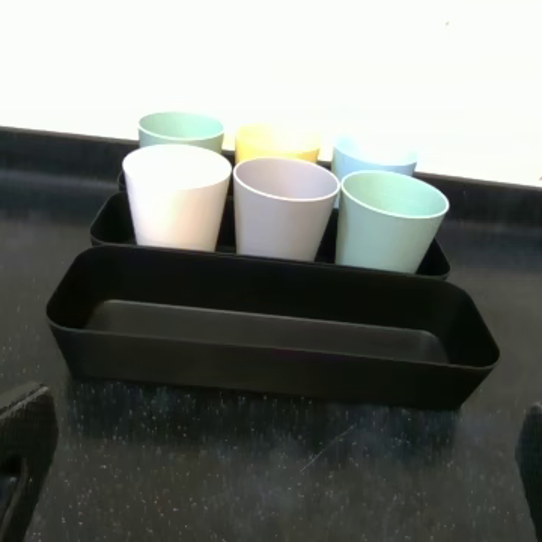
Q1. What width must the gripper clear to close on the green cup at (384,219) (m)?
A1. 0.066 m.

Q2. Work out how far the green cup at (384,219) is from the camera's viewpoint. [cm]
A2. 32.2 cm.

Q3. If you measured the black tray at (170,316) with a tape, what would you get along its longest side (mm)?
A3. 261 mm.

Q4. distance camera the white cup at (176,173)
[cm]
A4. 36.7 cm.

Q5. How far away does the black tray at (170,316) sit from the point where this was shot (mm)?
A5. 337 mm.

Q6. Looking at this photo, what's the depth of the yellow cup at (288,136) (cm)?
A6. 43.4 cm.

